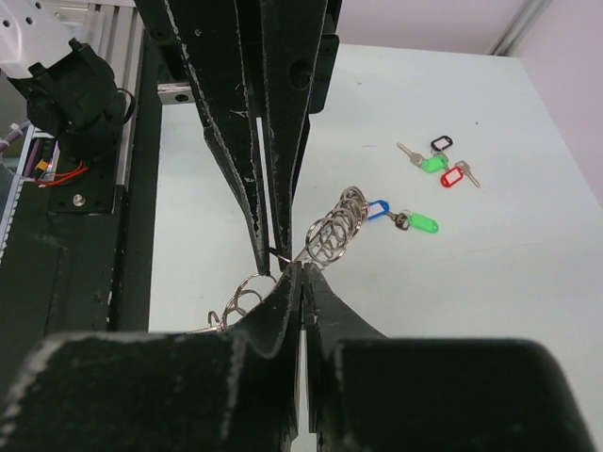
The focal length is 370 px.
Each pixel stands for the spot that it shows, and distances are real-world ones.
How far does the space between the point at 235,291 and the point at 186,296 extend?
0.056 metres

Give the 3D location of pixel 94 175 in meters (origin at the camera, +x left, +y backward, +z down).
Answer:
(0.269, -0.466, -0.067)

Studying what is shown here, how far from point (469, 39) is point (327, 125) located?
0.435m

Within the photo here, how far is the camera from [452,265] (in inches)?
20.12

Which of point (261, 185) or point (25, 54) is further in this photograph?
point (25, 54)

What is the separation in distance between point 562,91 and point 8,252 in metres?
0.894

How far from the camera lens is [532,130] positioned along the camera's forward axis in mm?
671

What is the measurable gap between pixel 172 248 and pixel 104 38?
1.304ft

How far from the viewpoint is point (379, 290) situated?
47.4cm

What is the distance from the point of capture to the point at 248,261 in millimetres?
462

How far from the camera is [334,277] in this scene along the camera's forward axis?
1.547 feet

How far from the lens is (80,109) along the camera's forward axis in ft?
1.256

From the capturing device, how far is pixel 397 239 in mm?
514

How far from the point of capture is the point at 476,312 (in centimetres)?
48.4

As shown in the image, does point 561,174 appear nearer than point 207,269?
No

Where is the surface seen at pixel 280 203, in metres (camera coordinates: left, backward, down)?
(0.010, -0.150, -0.010)

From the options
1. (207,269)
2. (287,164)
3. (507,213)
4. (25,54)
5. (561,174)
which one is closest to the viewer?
(287,164)

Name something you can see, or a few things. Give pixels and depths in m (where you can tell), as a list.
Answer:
- green tag (423, 225): 0.527 m
- keys (414, 156): 0.588 m
- keyring (334, 225)
- blue tag (377, 208): 0.524 m
- black tag (442, 143): 0.610 m
- red tag (454, 175): 0.580 m
